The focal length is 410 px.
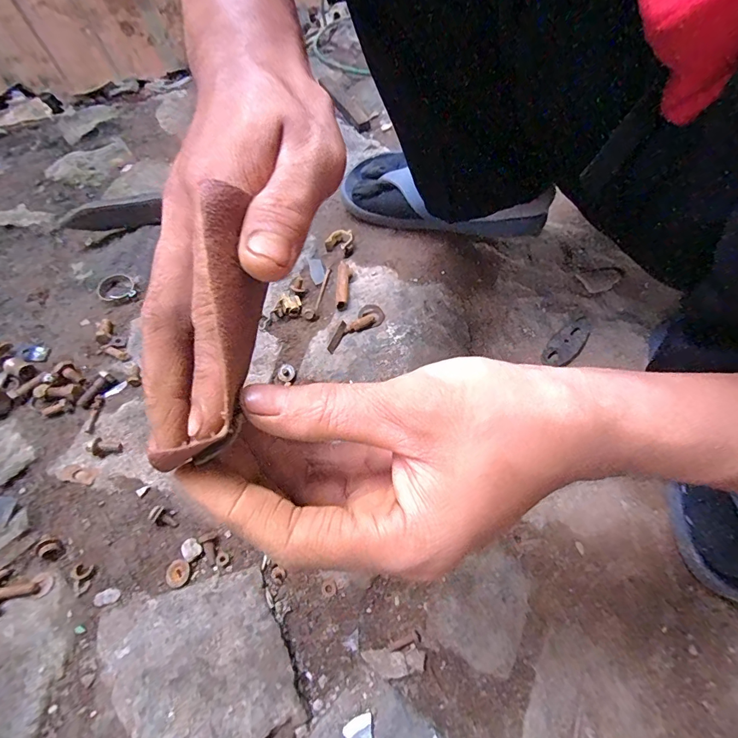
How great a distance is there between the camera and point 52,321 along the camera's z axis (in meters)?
0.44

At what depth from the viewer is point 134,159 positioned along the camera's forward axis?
0.59 metres

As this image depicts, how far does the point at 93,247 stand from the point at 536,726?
2.078 ft

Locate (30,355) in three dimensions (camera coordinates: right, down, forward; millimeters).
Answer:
(-346, -14, 418)

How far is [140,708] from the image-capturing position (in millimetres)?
269

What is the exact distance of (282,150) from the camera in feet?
0.46

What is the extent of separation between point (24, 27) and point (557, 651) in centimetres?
108.2

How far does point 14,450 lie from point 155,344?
1.116 feet

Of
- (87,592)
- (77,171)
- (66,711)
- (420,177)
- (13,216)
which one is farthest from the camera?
(77,171)

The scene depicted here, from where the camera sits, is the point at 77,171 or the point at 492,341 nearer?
the point at 492,341

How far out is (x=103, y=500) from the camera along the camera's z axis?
0.35 meters

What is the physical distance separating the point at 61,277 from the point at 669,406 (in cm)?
58.3

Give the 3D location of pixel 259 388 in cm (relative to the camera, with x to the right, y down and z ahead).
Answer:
(-3.7, 0.7, 13.7)

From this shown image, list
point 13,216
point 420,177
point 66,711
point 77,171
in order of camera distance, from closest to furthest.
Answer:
point 66,711 < point 420,177 < point 13,216 < point 77,171

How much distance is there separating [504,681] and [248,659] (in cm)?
17.8

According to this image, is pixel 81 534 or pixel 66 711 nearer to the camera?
pixel 66 711

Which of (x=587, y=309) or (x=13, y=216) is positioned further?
(x=13, y=216)

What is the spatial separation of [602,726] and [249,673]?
0.24 metres

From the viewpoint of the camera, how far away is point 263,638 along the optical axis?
0.29 meters

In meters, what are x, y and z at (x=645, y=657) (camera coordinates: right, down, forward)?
(0.200, 0.209, 0.295)

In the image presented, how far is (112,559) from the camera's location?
0.32m

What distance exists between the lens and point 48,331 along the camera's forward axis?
1.430 feet

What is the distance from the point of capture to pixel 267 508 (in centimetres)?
12.8
